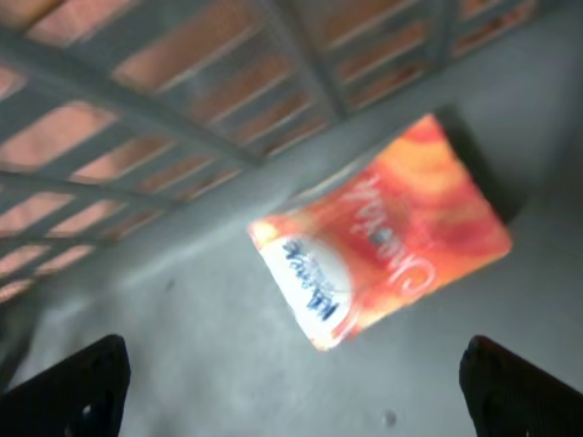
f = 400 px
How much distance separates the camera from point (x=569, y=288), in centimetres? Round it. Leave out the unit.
14

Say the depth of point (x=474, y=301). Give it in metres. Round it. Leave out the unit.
0.15

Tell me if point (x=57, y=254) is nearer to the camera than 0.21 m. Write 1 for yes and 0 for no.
1

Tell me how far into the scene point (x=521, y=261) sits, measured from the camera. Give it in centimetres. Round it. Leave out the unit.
15

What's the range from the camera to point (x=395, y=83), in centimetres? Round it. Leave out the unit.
14

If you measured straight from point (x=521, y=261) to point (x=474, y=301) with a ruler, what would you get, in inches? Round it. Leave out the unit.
1

